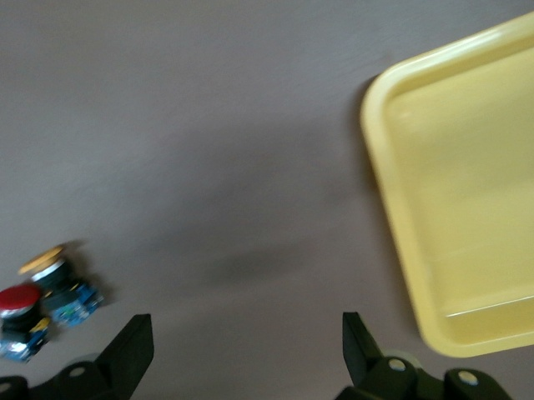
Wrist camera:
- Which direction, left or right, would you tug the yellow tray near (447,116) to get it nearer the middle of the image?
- Left
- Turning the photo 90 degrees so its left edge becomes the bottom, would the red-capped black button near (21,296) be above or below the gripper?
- Below
